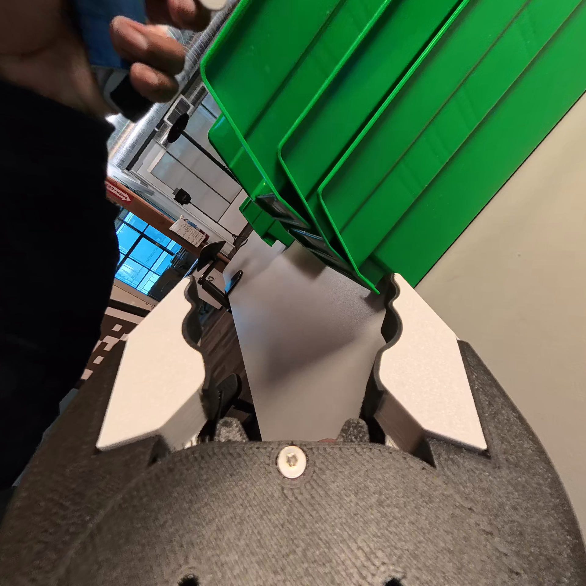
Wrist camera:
the spot at (x=102, y=122) range from camera - 18.5 cm
camera-to-spot at (x=75, y=15) distance - 14.1 cm
depth order the spot at (x=135, y=145) vs the spot at (x=251, y=304) - farther - the spot at (x=135, y=145)
camera-to-spot at (x=426, y=250) distance - 15.9 cm
depth of the spot at (x=145, y=439) - 5.8 cm
the spot at (x=458, y=121) depth (from camera) - 13.3 cm
the spot at (x=135, y=145) to the spot at (x=426, y=250) straight line - 583.4 cm
spatial distance the spot at (x=145, y=439) to the spot at (x=75, y=15) - 22.9 cm
